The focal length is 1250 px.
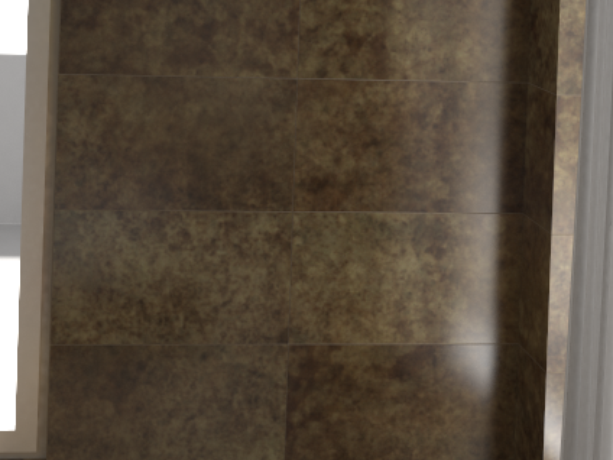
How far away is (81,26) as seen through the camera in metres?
3.21

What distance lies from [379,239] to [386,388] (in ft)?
1.33

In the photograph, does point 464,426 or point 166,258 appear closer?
point 166,258

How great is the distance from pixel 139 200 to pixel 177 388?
0.51 m

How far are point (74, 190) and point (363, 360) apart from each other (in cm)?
91

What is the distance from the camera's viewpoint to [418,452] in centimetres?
369

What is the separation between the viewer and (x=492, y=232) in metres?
3.57

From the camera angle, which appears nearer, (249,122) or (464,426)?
(249,122)

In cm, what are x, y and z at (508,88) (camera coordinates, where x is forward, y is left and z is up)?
(348, -55, 38)

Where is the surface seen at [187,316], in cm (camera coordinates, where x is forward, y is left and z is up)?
(347, 32, -22)

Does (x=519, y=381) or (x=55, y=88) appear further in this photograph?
(x=519, y=381)

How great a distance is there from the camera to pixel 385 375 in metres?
3.62

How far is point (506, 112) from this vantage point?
3.49 metres

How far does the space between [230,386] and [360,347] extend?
14.4 inches

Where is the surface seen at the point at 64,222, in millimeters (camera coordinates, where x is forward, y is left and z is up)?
(3342, 635, 17)

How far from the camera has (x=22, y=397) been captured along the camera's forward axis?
11.7ft

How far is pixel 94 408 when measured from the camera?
3491mm

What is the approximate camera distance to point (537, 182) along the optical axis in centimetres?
346

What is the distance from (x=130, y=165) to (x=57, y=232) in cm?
26

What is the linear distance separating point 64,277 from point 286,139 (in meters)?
0.69

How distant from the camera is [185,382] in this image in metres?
3.52
